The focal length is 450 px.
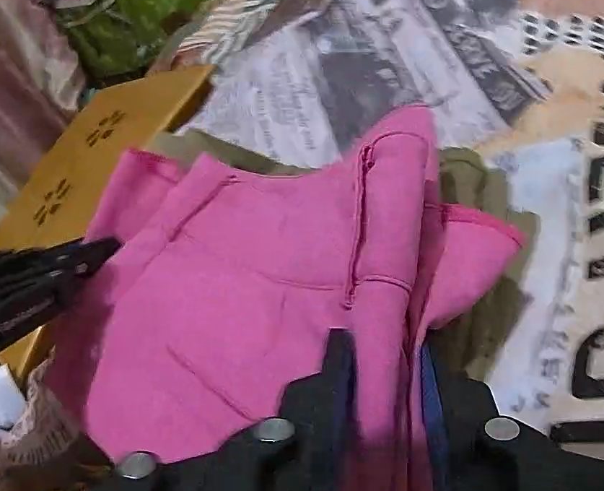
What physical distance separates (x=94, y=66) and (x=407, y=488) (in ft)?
5.663

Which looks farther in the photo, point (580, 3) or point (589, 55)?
point (580, 3)

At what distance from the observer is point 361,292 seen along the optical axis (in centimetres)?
11.7

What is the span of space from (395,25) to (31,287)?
0.319 m

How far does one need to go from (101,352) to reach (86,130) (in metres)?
0.551

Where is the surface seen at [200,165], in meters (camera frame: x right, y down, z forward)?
(-0.060, -0.046, 0.256)

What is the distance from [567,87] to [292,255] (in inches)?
7.32

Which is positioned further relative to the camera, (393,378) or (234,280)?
(234,280)

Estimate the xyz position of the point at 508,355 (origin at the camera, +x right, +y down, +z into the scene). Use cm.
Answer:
(7.5, 4.1, 14.9)

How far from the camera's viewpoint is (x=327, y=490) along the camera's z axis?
0.067m

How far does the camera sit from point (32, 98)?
4.259 feet

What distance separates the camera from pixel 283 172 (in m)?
0.283

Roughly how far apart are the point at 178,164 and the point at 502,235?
0.223 metres

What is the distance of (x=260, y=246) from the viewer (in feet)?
0.646

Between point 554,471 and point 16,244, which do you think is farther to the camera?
point 16,244

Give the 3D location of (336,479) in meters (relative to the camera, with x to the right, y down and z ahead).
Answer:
(0.005, 0.042, 0.072)

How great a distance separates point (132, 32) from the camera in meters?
1.224

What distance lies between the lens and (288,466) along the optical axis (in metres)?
0.073

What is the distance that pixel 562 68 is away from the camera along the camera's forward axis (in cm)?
22.7

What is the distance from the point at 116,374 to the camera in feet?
0.660

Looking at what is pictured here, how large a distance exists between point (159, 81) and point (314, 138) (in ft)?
1.351

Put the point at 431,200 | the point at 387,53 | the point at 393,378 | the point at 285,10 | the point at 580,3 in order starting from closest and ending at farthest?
the point at 393,378
the point at 431,200
the point at 580,3
the point at 387,53
the point at 285,10

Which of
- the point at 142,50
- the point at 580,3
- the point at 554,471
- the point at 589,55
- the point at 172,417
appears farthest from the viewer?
the point at 142,50
